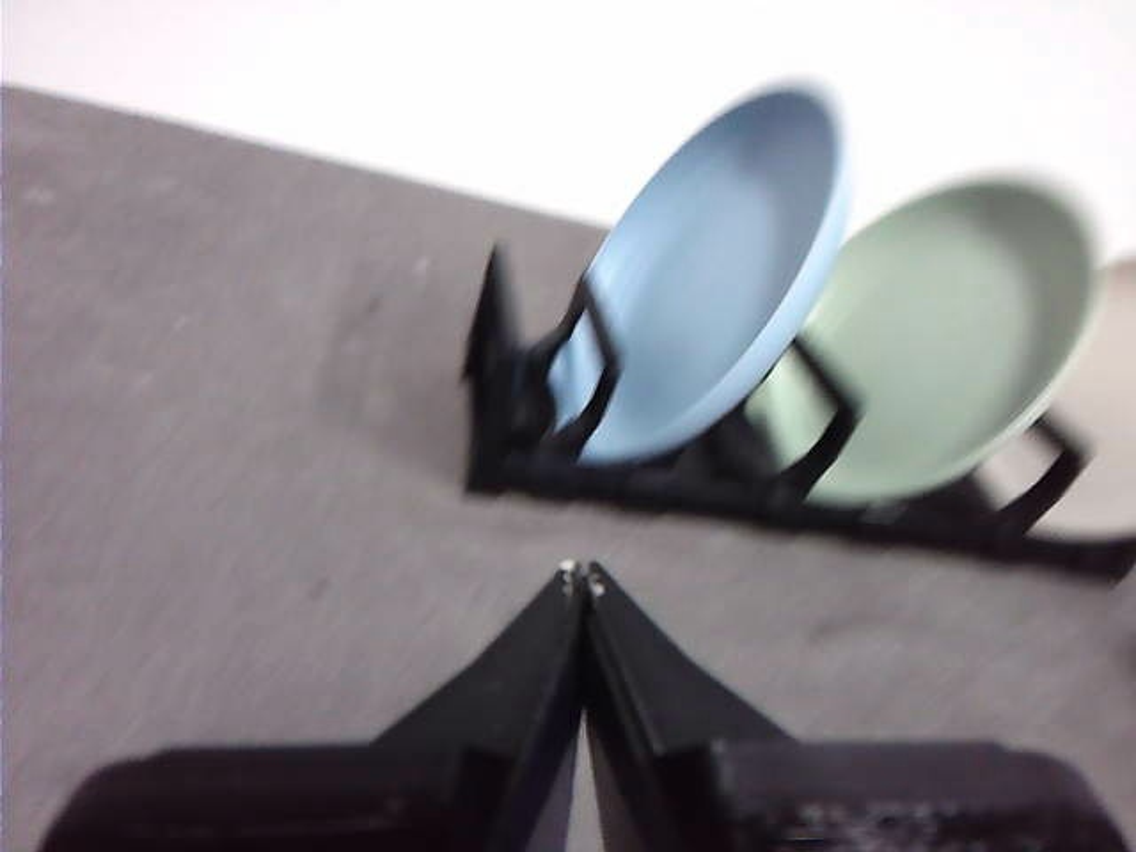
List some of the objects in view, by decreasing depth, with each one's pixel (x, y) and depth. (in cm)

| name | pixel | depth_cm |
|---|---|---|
| green plate | [954, 318] | 45.7 |
| black dish rack | [730, 469] | 43.3 |
| blue plate | [717, 263] | 42.6 |

